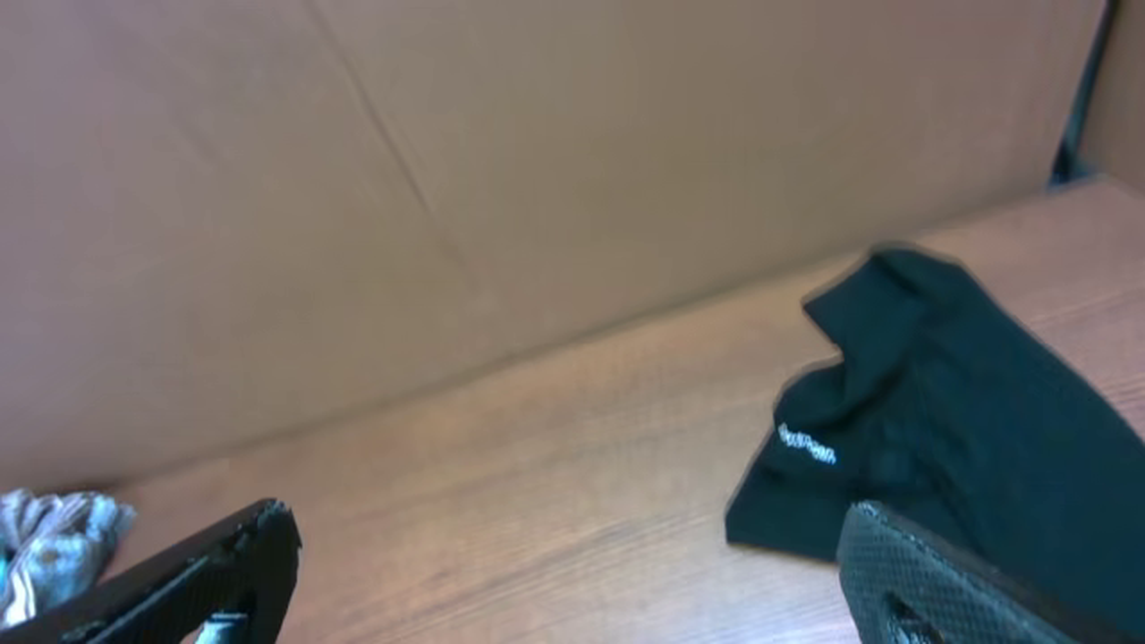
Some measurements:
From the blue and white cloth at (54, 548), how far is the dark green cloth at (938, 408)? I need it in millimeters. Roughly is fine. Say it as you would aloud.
Nine hundred eighteen millimetres.
